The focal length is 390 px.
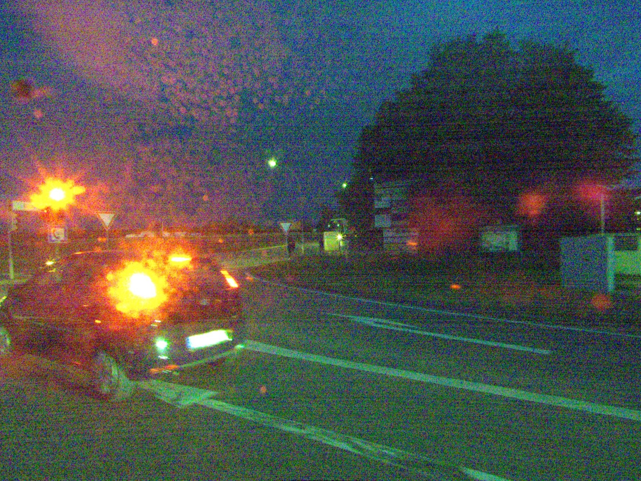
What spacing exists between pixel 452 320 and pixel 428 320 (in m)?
0.49

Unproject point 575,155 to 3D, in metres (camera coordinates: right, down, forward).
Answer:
(11.60, -3.72, 17.92)

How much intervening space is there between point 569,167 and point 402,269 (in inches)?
382

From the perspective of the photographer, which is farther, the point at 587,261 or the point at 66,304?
the point at 587,261

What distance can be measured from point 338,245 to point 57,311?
26192 mm

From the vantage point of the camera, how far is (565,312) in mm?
8458

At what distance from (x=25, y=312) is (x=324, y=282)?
11.1 m

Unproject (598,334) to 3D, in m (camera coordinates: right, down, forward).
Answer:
(4.89, 1.59, 6.87)

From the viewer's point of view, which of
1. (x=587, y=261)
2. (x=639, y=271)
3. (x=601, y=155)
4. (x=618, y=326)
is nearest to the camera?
(x=618, y=326)

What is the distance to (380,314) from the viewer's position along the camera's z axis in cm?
902

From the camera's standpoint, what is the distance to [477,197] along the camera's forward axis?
22675 mm

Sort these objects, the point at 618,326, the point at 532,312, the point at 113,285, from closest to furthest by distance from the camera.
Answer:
the point at 113,285 → the point at 618,326 → the point at 532,312

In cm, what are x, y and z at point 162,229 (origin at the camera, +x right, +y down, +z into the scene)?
(-1709, -115, 4269)

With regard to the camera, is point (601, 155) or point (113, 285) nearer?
point (113, 285)

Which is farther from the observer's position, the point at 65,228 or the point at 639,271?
the point at 639,271

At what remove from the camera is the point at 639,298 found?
10069 mm

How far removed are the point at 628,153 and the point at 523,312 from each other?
15293mm

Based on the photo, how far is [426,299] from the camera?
10634 mm

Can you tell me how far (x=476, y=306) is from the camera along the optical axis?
31.3 ft

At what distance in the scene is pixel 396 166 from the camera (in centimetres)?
2660

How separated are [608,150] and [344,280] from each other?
43.5ft

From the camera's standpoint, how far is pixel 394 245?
27.1 m

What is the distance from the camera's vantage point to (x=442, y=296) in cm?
1145
